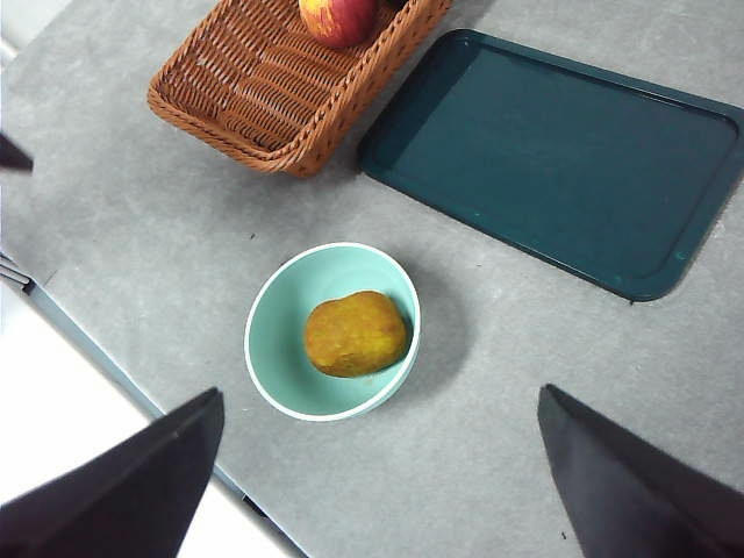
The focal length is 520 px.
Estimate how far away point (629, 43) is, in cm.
42.4
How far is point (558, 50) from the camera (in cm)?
44.0
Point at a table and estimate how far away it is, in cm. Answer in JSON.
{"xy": [152, 220], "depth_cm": 49.3}
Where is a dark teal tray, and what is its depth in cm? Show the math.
Position in the image: (557, 157)
Edge pixels: (409, 76), (717, 219)
Size in pixels = sqrt((717 - 409)^2 + (219 - 76)^2) = 340 px
True size ≈ 26.8 cm
Distance from the camera = focal length * true size / size in pixels = 520 * 26.8 / 340 = 41.0 cm
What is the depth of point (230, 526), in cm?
35.7
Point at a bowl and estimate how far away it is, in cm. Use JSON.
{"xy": [269, 369], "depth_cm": 36.7}
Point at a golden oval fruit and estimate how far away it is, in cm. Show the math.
Position in the image: (357, 335)
Edge pixels: (306, 349), (403, 321)
Size in pixels = sqrt((403 - 306)^2 + (349 - 321)^2) = 101 px
True size ≈ 6.8 cm
Distance from the camera = focal length * true size / size in pixels = 520 * 6.8 / 101 = 35.0 cm
